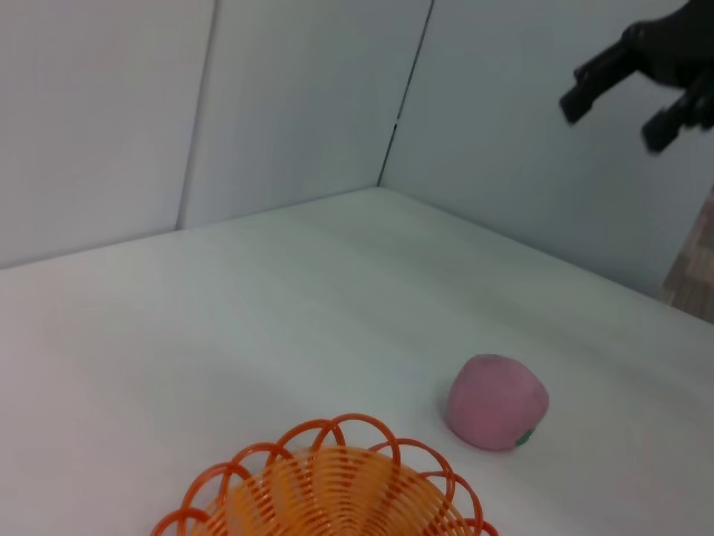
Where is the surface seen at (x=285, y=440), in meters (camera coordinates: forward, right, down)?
(0.323, -0.031, 0.080)

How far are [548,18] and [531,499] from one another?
561mm

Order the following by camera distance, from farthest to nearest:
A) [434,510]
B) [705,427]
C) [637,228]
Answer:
[637,228] → [705,427] → [434,510]

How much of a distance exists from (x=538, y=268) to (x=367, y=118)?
257 millimetres

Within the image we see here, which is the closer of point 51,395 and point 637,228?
point 51,395

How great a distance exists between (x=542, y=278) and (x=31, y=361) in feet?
1.718

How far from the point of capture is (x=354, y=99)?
732 mm

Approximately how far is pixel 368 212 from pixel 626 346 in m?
0.313

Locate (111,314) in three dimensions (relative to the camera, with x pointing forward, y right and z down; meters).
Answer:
(0.445, -0.155, 0.028)

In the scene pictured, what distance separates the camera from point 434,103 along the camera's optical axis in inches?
32.97

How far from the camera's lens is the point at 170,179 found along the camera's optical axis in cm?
54.9

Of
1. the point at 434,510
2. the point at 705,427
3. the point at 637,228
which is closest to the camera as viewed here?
the point at 434,510

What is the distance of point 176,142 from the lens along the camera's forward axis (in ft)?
1.757

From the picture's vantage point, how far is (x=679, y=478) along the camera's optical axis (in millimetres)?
447

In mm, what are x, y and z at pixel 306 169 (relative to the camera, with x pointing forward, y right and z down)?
(716, -46, -108)

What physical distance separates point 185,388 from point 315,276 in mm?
208

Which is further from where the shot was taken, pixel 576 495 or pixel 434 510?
pixel 576 495

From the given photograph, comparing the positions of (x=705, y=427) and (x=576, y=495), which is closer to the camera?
(x=576, y=495)

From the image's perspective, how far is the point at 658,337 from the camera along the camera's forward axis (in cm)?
66.4

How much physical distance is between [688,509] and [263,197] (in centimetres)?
44.6

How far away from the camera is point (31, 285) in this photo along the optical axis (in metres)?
0.453

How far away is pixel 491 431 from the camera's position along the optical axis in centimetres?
40.4

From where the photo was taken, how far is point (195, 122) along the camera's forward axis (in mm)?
544
